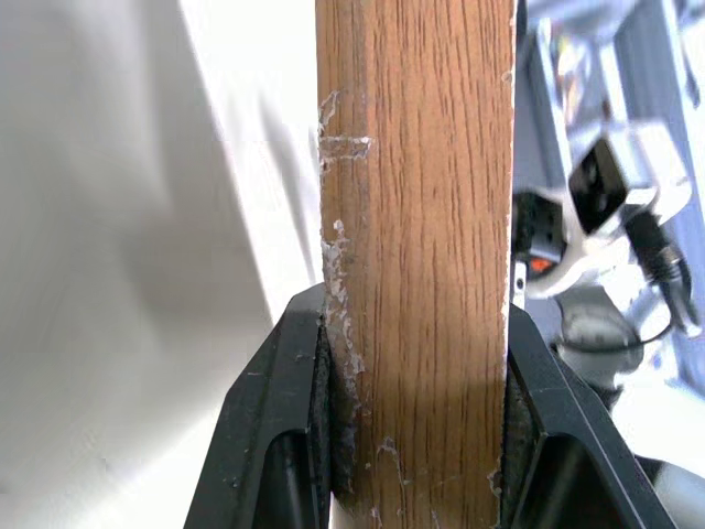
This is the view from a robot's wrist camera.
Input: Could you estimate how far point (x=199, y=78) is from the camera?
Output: 16 centimeters
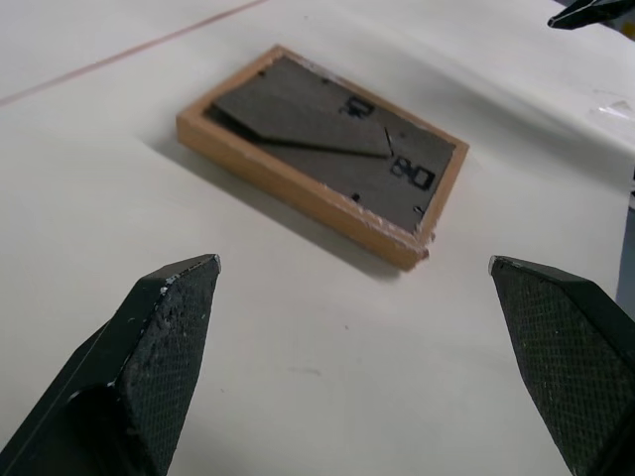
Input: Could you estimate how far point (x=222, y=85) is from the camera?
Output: 25 centimeters
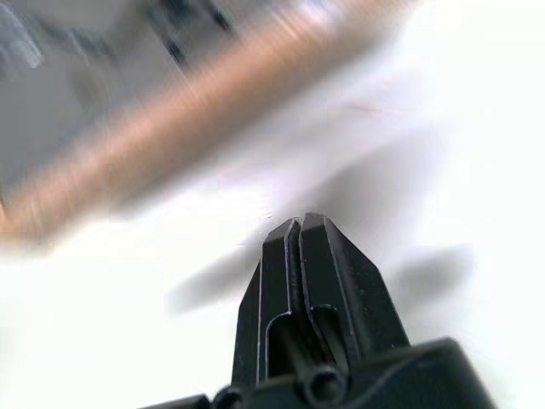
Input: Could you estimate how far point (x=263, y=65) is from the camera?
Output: 9 centimeters
